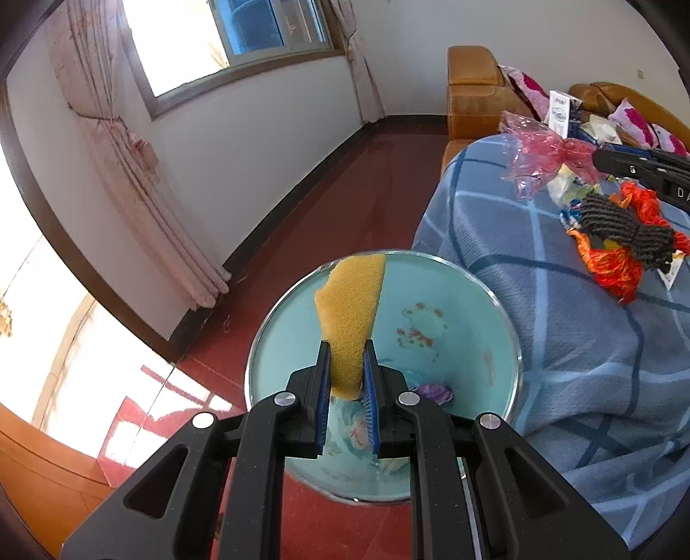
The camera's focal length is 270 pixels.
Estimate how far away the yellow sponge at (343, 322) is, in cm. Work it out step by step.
Real size: about 2.6 cm
Edge pixels: (319, 318), (372, 328)
Size in pixels = sqrt((372 - 319)^2 + (328 - 318)^2) = 54 px
Depth = focal length * real size / size in pixels = 270 * 2.6 / 54 = 13.0 cm
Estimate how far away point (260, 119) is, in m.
1.174
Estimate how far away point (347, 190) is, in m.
1.633
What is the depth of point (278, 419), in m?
0.069
